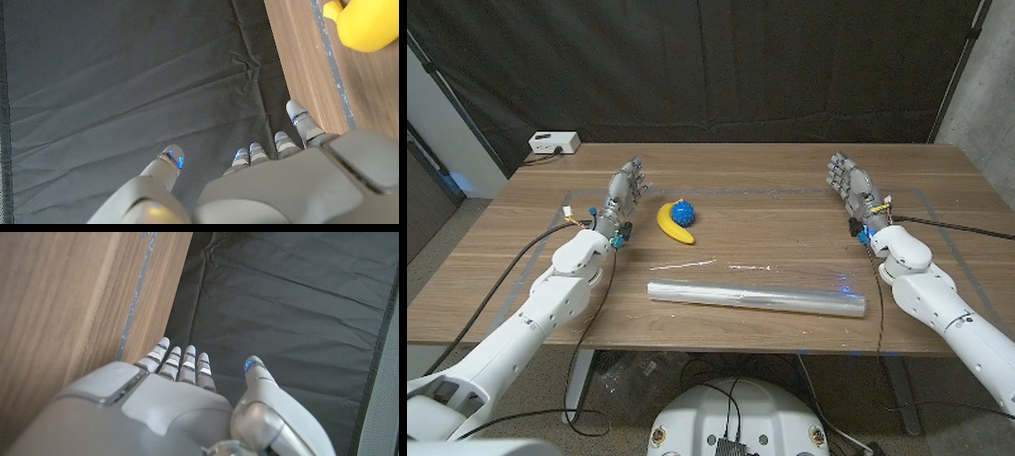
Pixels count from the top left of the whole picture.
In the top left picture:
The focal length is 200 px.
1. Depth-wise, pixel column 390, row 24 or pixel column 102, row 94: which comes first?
Pixel column 390, row 24
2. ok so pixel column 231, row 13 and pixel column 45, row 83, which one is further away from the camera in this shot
Pixel column 45, row 83
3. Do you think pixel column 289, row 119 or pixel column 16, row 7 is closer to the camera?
Pixel column 289, row 119
